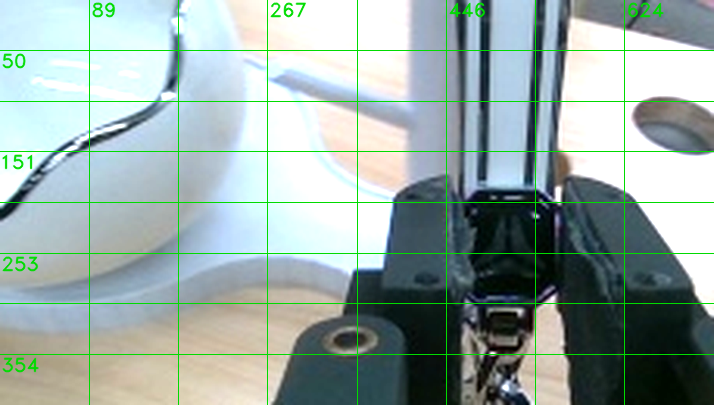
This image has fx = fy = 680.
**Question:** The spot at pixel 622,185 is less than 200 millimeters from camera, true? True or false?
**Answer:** False.

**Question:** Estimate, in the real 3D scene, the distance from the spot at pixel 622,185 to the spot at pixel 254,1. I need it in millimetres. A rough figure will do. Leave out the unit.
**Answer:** 247

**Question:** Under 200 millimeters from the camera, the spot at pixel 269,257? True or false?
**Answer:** False.

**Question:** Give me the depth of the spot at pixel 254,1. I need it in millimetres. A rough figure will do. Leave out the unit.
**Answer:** 422

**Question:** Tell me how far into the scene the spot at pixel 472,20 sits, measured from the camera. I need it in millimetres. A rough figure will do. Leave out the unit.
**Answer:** 91

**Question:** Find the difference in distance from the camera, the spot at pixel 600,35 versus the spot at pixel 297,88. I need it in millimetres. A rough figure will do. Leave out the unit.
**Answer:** 211

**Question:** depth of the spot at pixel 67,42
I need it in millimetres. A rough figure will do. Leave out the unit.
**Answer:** 277

